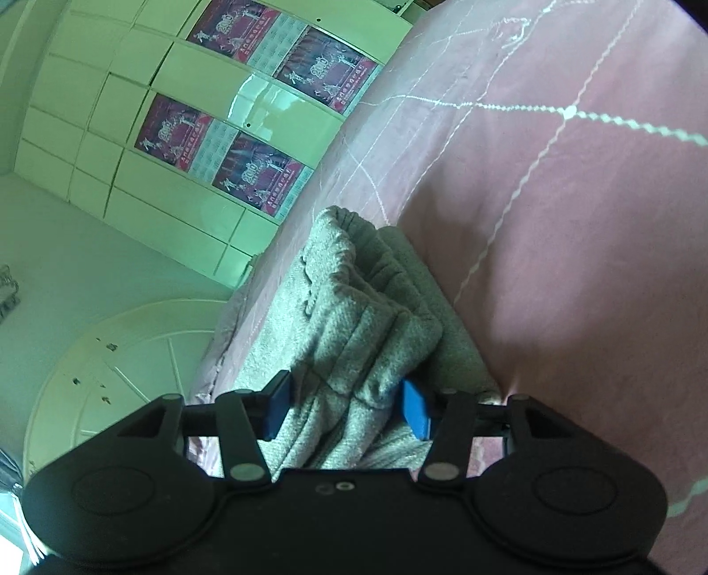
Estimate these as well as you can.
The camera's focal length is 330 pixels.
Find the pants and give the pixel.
(354, 327)
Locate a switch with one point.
No switch in view, so I can't say.
